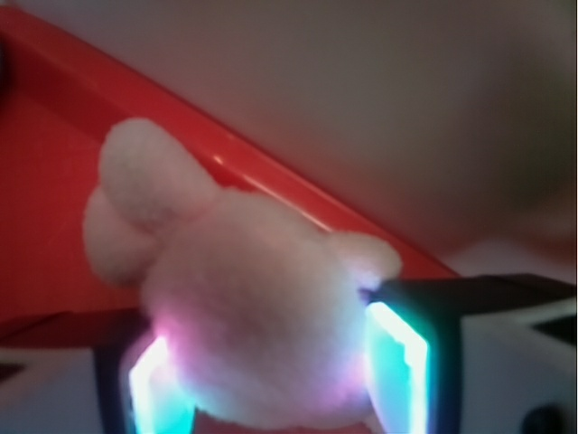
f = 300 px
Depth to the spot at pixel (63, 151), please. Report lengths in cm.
About 8.2cm.
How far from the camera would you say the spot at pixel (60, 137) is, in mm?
82mm from the camera.
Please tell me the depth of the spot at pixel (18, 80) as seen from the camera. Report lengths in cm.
7.9cm.
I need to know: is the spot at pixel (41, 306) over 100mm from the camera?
No.
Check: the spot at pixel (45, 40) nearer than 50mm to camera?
No.
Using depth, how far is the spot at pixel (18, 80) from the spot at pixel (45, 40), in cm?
Looks like 1.6cm.
